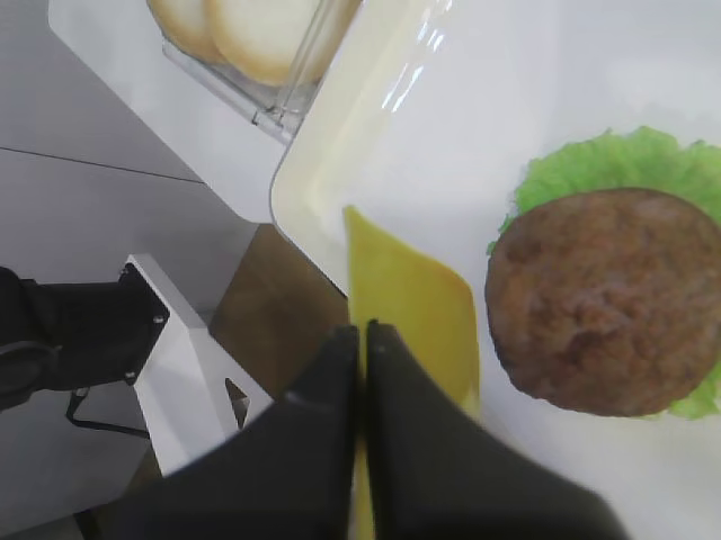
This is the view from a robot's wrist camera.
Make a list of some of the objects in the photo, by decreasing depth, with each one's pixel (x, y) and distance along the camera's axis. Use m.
- white tray: [121, 42]; 0.501 m
- clear plastic container: [279, 111]; 0.319 m
- white tray: [428, 118]; 0.309 m
- green lettuce leaf: [650, 158]; 0.225 m
- brown burger patty: [603, 302]; 0.213 m

